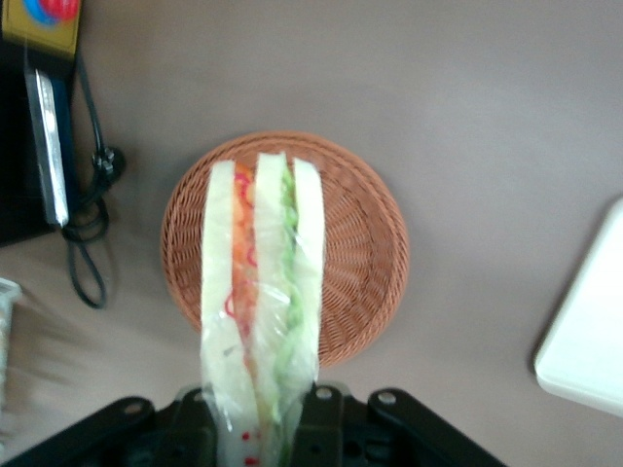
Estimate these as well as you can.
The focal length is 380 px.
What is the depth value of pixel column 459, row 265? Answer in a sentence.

The camera is 19.0 inches from pixel column 459, row 265.

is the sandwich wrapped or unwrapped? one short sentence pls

The sandwich is wrapped in clear plastic.

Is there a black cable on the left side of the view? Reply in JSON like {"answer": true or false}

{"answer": true}

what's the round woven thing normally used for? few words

holding or serving food

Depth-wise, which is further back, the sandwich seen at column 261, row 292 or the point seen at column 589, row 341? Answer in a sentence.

The more distant is the point seen at column 589, row 341.

